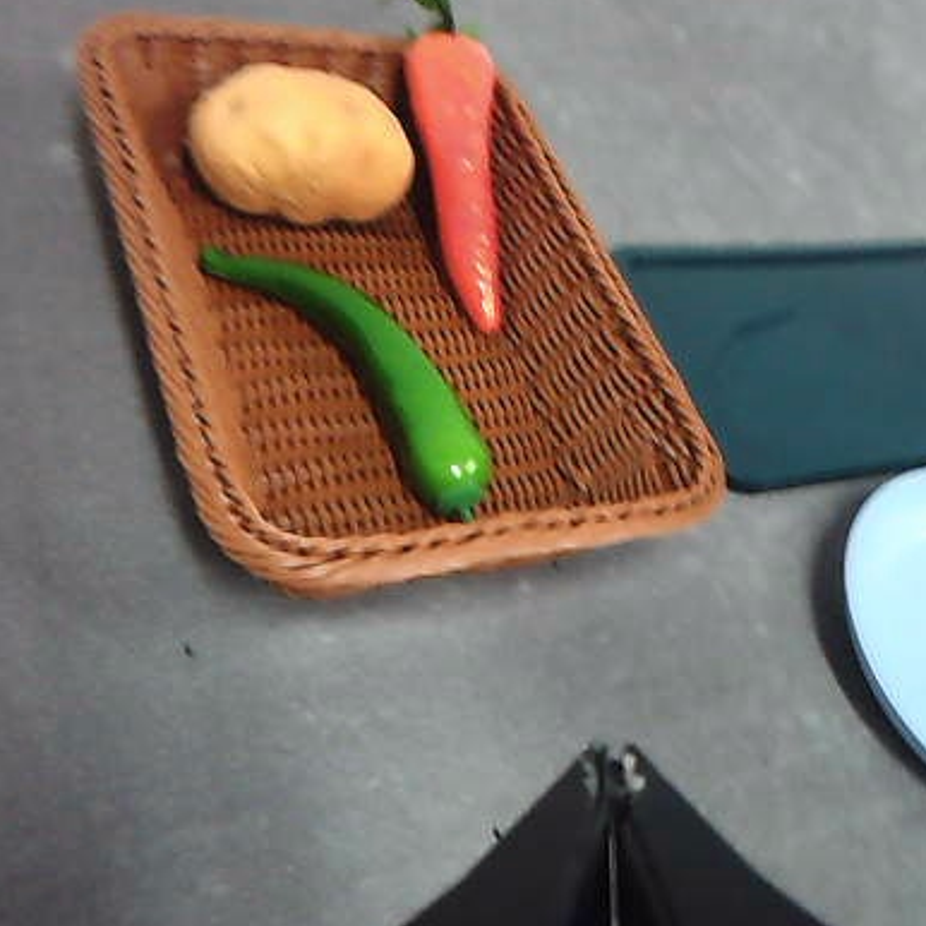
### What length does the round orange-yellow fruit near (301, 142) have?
The overall length of the round orange-yellow fruit near (301, 142) works out to 9.0 cm.

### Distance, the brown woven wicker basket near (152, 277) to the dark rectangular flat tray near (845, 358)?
A string stretched from the brown woven wicker basket near (152, 277) to the dark rectangular flat tray near (845, 358) would measure 36.1 cm.

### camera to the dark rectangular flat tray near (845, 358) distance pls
The distance between the lens and the dark rectangular flat tray near (845, 358) is 59.7 cm.

